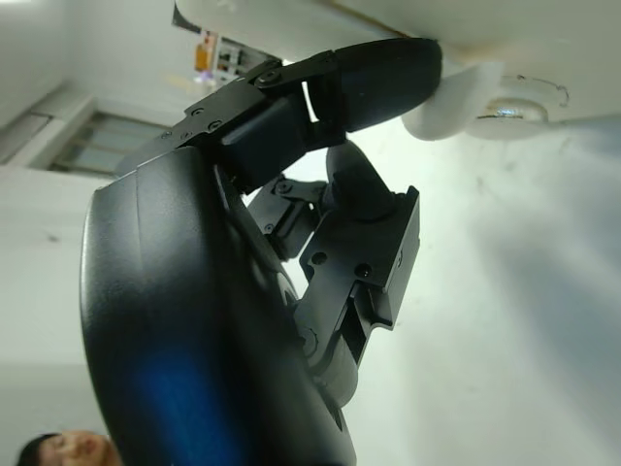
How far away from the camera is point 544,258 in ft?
0.38

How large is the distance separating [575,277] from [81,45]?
160.59 inches

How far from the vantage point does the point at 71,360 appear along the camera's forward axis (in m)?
1.47

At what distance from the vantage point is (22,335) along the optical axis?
4.854 ft

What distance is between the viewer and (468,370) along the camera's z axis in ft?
0.47

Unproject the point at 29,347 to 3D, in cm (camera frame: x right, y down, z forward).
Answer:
(-141.0, 62.7, 145.2)

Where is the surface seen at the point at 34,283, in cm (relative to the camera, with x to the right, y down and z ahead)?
(-160.0, 34.8, 169.2)

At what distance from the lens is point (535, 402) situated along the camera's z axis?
117mm

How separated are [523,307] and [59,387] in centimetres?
192.9

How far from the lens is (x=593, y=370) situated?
10.0 centimetres

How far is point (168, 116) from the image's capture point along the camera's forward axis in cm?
333.9

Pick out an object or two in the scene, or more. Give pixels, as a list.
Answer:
- lever (454, 108)

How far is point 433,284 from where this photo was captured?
0.17 metres

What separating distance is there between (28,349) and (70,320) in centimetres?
21.6

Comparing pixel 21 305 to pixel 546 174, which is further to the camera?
pixel 21 305

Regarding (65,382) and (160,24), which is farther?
(160,24)

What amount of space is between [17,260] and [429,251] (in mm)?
2451

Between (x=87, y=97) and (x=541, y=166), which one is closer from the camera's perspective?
(x=541, y=166)
